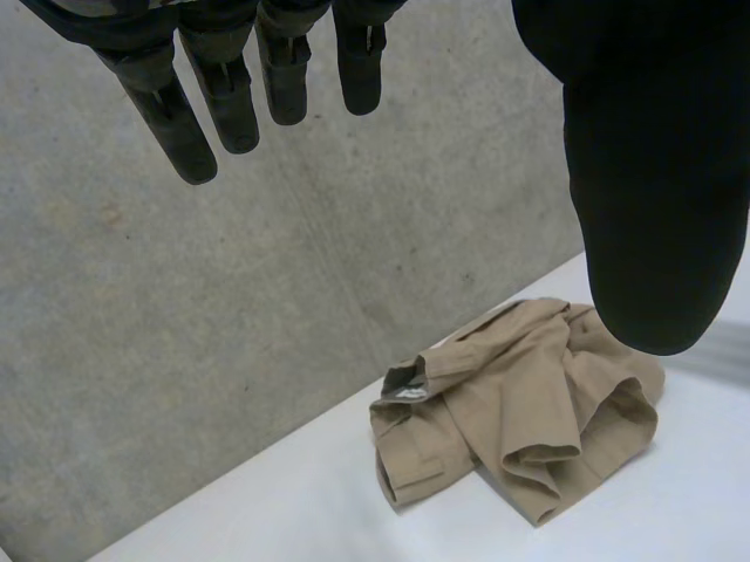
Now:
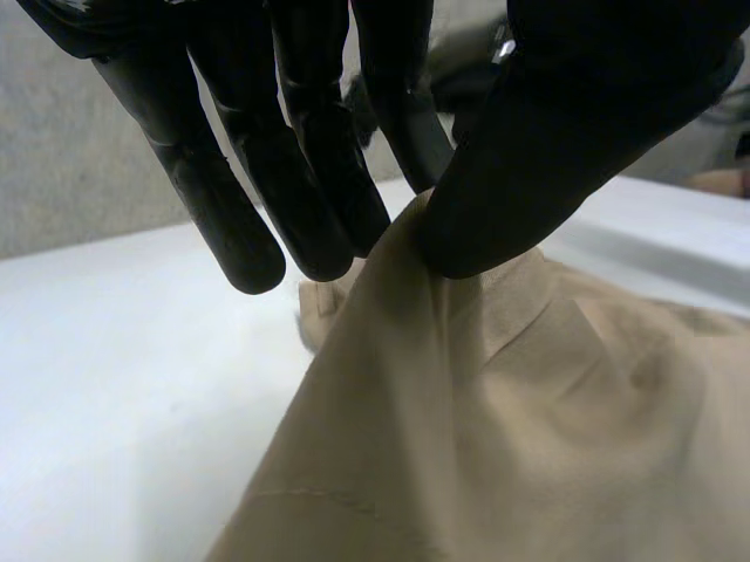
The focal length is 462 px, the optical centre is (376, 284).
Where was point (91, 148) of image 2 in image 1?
[248, 358]
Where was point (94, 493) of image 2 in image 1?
out of view
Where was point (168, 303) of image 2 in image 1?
[398, 533]
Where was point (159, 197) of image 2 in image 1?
[316, 383]
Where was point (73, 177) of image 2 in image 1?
[238, 391]
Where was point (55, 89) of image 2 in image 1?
[209, 317]
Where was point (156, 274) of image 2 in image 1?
[359, 486]
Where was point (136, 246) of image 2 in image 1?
[314, 445]
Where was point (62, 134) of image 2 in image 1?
[222, 354]
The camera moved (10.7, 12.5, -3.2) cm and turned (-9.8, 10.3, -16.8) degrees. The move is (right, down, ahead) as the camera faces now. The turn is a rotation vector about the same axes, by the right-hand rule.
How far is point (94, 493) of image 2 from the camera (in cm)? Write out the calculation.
Same point in image 1: out of view, so can't triangulate
Estimated depth ≈ 27.0 cm
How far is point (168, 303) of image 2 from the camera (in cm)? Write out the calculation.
Same point in image 1: (398, 533)
Lens distortion: small
Corrected for the turn = (398, 533) rotated by (9.8, -10.3, 16.8) degrees = (259, 428)
Parallax in y = 428 - 303 = 125 px
Pixels from centre = 428 - 284 = 144 px
Depth = (focal length * move down - pixels from centre * move ahead) / parallax = (462 * 12.5 - 144 * (-3.2)) / 125 = (5775 - (-460.8)) / 125 = 6235.8 / 125 = 49.9 cm
